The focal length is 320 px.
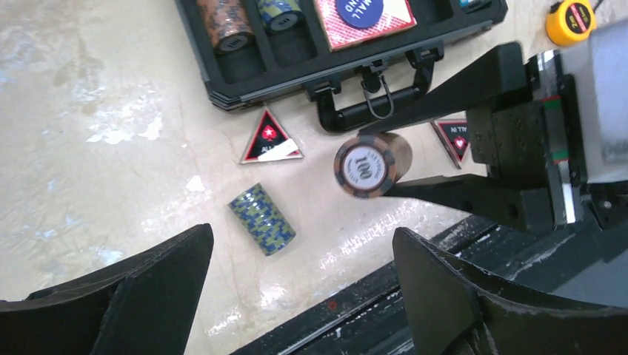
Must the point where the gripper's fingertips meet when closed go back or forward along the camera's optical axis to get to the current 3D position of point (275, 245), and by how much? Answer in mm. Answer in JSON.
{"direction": "forward", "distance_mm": 165}

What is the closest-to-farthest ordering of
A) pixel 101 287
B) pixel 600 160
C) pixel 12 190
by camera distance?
pixel 101 287, pixel 600 160, pixel 12 190

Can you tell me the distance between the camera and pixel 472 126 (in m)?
0.219

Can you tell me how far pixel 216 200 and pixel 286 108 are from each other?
0.412 ft

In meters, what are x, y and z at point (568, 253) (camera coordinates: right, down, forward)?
(0.332, 0.098, 0.419)

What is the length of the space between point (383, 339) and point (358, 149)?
274mm

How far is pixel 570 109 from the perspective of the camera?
0.454 ft

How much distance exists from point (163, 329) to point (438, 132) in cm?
36.2

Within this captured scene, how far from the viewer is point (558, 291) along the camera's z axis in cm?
41.5

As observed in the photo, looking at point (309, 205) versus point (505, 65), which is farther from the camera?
point (309, 205)

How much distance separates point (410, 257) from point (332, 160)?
0.250 m

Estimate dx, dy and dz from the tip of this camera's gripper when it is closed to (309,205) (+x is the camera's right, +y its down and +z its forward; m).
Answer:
(-0.003, 0.005, 0.211)

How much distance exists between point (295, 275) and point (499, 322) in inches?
12.22

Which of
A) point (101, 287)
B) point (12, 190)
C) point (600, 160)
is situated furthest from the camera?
point (12, 190)

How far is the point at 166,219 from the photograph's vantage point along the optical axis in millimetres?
330

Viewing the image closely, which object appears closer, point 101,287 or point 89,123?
point 101,287

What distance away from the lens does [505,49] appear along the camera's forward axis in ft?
0.466

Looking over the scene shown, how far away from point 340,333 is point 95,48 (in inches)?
15.69

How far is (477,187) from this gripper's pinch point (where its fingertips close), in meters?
0.101

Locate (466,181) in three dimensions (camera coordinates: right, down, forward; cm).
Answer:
(8.6, 0.1, 18.5)

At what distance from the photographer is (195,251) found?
0.125 m

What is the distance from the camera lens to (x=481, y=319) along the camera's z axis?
0.069 meters

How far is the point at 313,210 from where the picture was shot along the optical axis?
36.1 cm

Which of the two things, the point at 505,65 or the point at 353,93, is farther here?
the point at 353,93

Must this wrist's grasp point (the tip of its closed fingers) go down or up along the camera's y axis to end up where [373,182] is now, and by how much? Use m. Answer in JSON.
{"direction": "up", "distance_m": 0.022}

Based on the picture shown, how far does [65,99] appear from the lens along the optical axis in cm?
31.2

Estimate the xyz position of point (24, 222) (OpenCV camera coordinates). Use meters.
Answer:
(-0.283, 0.042, 0.305)
